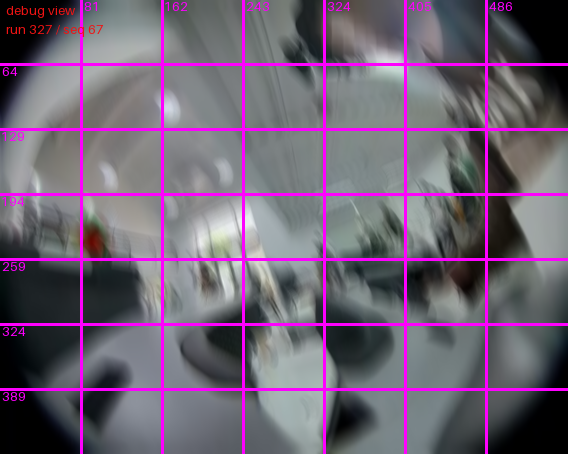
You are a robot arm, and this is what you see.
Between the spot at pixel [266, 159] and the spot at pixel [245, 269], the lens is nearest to the spot at pixel [266, 159].
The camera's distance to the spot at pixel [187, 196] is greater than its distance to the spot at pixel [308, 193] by 0.95 m.
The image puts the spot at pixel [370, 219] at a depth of 5.06 m.
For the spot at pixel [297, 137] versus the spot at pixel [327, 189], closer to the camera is the spot at pixel [297, 137].
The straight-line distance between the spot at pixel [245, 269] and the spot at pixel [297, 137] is 4.90 m.
